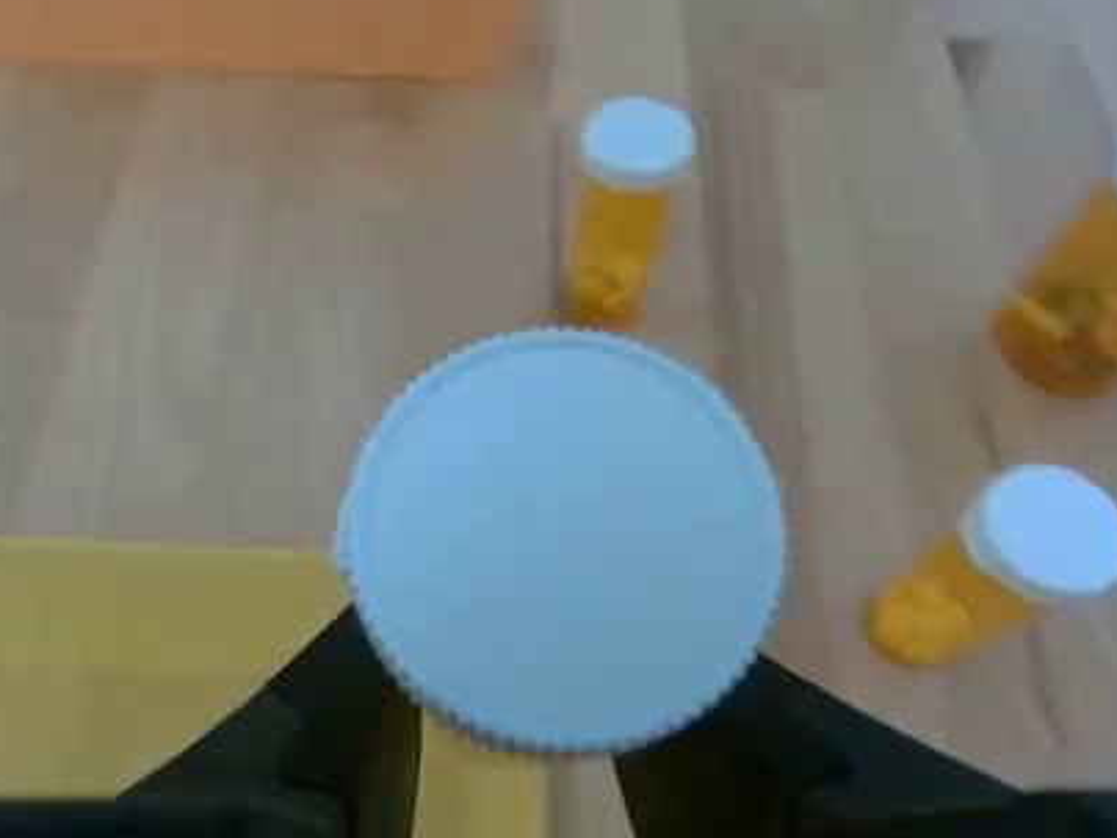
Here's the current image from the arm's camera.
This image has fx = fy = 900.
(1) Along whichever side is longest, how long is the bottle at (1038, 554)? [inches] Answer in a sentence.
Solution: Measured end to end, the bottle at (1038, 554) is approximately 2.3 inches.
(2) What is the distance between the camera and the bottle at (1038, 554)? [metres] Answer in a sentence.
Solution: The bottle at (1038, 554) has a depth from the camera of 0.162 metres.
